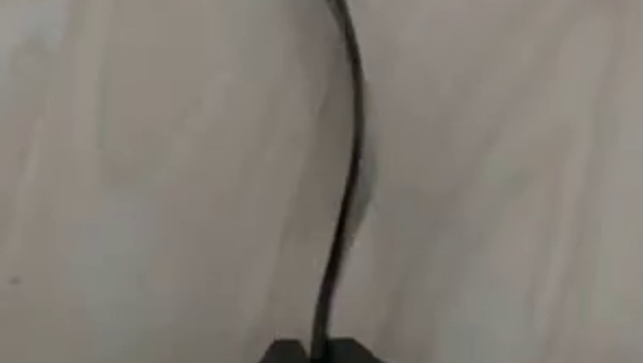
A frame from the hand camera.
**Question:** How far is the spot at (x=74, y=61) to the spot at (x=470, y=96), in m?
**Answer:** 0.062 metres

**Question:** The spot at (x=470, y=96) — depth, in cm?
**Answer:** 11.2 centimetres

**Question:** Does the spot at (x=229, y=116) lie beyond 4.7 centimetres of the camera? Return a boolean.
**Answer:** true

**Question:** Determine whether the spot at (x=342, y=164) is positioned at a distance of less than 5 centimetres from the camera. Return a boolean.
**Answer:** false

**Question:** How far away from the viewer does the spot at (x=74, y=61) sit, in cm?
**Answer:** 11.3 centimetres

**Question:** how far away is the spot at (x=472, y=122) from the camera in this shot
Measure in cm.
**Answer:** 11.1 centimetres

